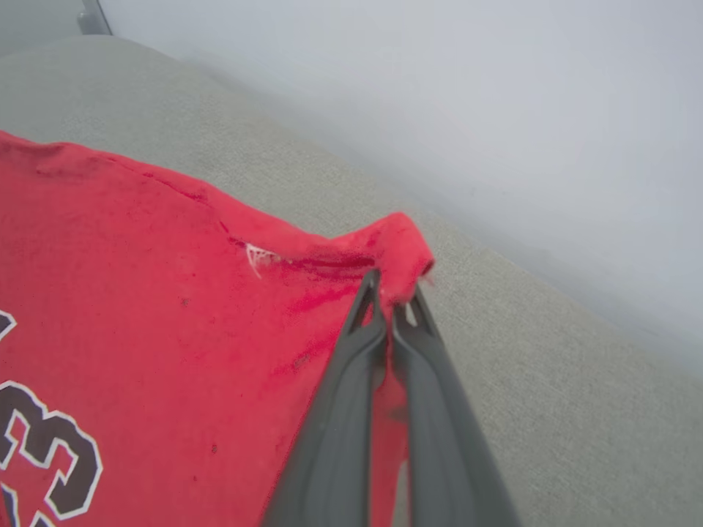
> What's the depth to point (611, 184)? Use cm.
Approximately 36.2 centimeters.
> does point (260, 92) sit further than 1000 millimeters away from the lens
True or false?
False.
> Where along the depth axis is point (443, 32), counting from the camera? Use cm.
About 38.3 centimeters from the camera.
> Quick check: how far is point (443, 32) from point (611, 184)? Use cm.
Just about 25.2 centimeters.
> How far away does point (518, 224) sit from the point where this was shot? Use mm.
The depth is 469 millimeters.
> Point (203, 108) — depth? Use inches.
18.1 inches from the camera.
